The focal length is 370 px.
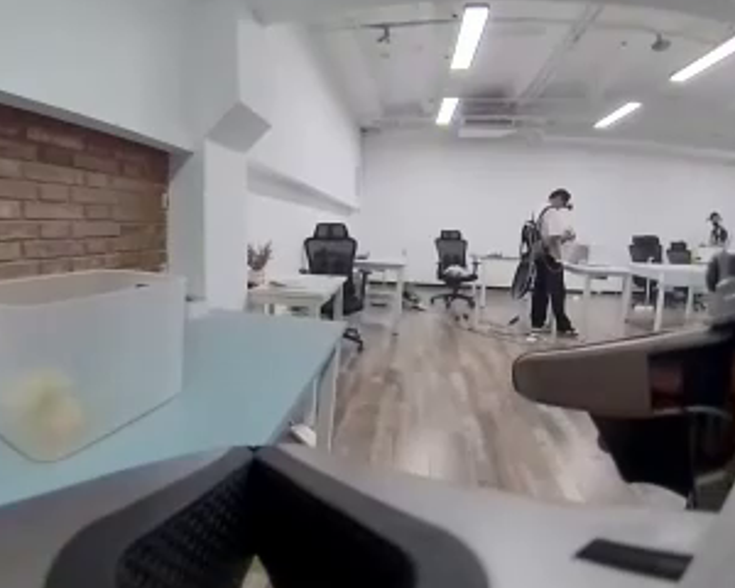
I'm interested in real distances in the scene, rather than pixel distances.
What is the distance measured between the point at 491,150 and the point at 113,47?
19.852 feet

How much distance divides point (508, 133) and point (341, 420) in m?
5.539

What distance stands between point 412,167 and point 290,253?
348.6cm

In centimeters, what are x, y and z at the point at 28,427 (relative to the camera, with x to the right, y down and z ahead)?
(-41.4, 18.9, 32.5)

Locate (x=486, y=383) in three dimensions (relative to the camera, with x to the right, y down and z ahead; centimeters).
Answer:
(86.8, 63.7, 276.3)

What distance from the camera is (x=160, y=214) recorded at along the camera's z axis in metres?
1.315

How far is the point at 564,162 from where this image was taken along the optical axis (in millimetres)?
5951

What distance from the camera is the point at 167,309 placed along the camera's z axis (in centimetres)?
56.0

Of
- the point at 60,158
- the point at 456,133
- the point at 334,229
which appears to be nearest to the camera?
the point at 60,158

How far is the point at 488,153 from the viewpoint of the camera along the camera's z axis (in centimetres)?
596.3

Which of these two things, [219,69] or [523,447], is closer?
[219,69]

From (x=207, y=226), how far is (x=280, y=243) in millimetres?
1618

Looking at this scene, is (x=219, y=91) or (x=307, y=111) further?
(x=307, y=111)

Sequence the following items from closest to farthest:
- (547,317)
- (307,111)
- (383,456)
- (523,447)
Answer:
1. (383,456)
2. (523,447)
3. (307,111)
4. (547,317)

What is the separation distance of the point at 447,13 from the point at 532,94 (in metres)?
2.732

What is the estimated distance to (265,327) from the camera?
1.189m

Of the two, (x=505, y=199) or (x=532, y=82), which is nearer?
(x=532, y=82)

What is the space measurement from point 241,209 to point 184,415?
1313 mm

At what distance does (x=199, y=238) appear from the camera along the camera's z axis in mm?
1370

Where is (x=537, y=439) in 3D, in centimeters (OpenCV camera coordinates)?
(94.3, 77.1, 200.3)

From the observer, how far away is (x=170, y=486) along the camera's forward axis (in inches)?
2.90

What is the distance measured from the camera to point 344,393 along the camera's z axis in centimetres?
236.9

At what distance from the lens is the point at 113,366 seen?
0.450 m
